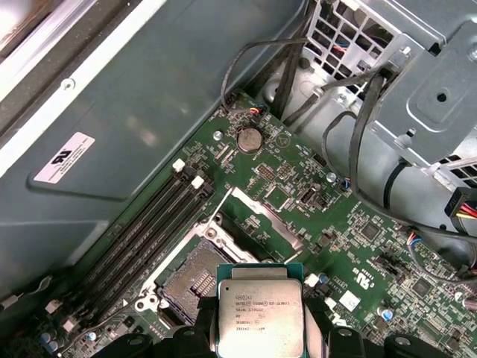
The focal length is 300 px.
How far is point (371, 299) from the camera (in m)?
0.23
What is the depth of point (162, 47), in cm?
14.0
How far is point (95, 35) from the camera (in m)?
0.10
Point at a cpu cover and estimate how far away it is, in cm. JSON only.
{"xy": [267, 217], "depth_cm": 24.2}
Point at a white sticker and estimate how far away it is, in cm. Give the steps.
Location: (66, 157)
Endpoints: (43, 182), (86, 135)
Apparent size = √((86 - 43)² + (182 - 135)²) = 64 px
Physical size ≈ 3.0 cm
Distance from the camera = focal length · physical size / apparent size = 300 · 3.0 / 64 = 14.1 cm
